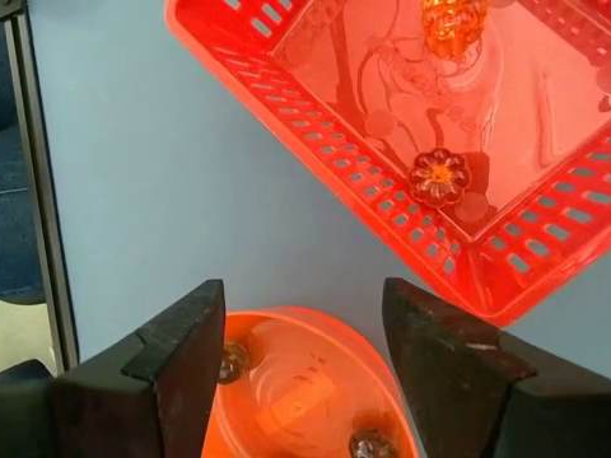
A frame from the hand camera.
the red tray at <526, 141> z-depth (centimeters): 16.5
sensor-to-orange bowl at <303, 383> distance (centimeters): 20.2
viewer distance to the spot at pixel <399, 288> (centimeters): 10.4
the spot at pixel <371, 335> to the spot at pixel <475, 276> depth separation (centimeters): 4.6
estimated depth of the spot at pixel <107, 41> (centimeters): 22.1
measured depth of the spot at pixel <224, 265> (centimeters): 21.2
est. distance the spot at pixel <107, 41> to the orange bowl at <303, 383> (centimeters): 21.2
